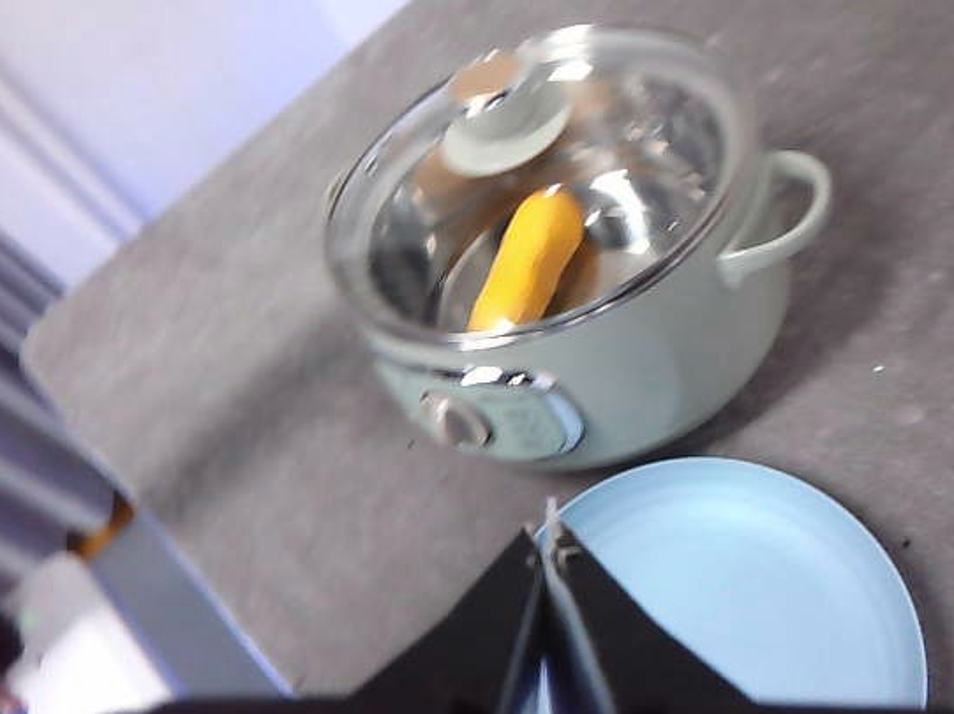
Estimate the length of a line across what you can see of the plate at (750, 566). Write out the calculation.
Real size ≈ 16.7 cm
Edges: (631, 471), (922, 702)
Size in the image = sqrt((922 - 631)^2 + (702 - 471)^2) = 372 px
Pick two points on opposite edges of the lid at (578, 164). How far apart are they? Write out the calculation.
Real size ≈ 22.6 cm
Edges: (341, 284), (732, 88)
Size in the image = sqrt((732 - 341)^2 + (284 - 88)^2) = 437 px
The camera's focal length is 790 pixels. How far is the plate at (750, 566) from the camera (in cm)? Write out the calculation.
Distance from the camera = focal length * real size / size in the image = 790 * 16.7 / 372 = 35.5 cm
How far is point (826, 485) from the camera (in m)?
0.41
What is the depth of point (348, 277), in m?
0.43
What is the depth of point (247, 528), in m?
0.53
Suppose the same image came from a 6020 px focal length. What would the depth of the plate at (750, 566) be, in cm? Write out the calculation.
Distance from the camera = focal length * real size / size in the image = 6020 * 16.7 / 372 = 270.3 cm
